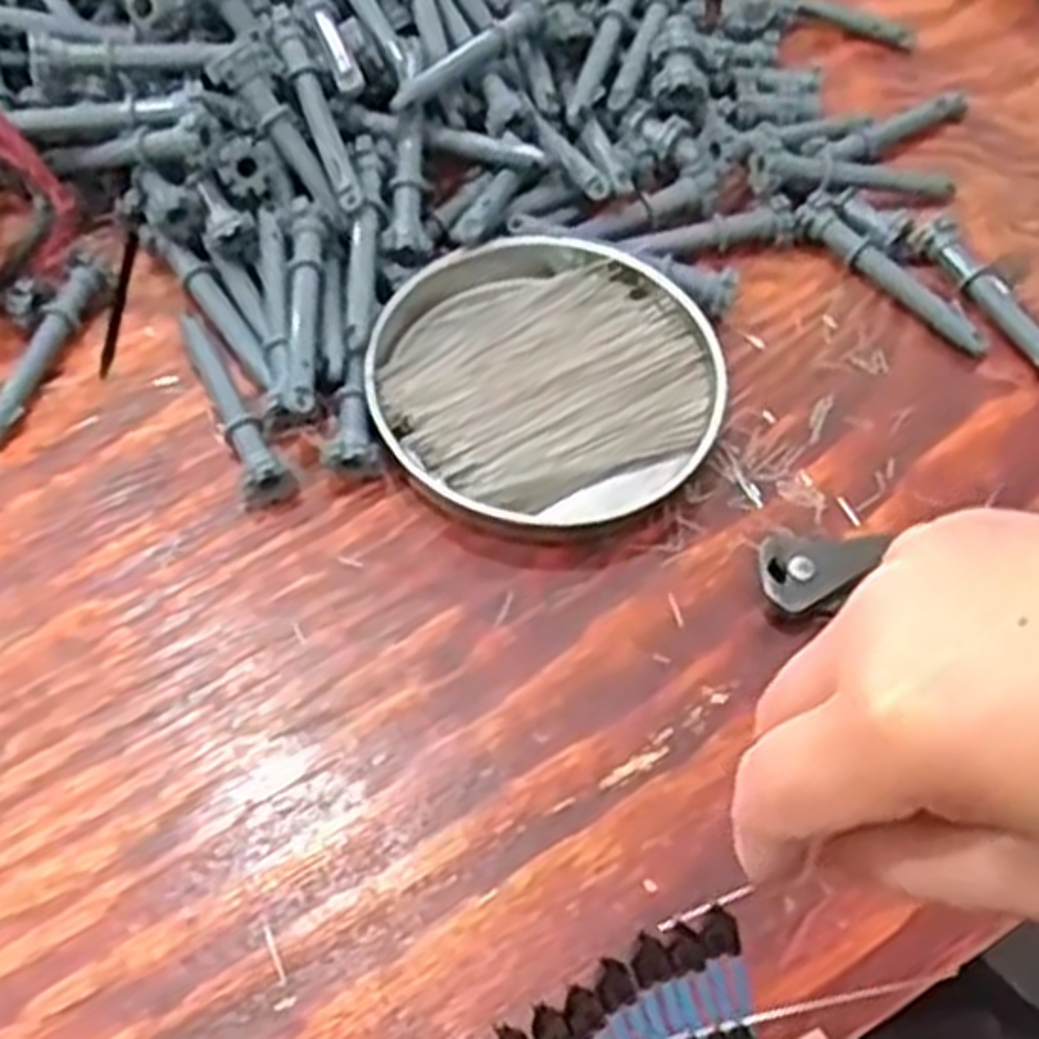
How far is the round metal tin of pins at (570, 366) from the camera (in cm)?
51.4
